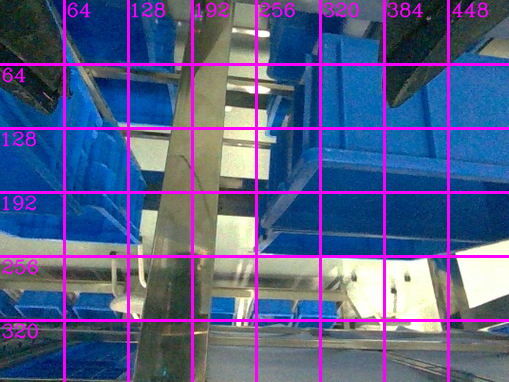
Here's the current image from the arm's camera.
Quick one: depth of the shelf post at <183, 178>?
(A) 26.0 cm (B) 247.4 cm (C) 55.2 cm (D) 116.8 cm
A
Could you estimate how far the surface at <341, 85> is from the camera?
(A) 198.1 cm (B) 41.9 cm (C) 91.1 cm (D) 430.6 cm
B
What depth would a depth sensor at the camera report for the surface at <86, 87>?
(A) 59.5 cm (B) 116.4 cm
A
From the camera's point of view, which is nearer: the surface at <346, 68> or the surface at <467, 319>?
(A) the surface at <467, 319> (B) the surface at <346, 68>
B
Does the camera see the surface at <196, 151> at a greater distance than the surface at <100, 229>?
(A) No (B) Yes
A
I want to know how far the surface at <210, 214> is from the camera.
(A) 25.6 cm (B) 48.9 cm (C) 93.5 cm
A
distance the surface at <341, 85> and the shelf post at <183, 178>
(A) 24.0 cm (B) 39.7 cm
A
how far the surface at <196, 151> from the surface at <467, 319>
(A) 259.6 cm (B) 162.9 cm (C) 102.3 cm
C
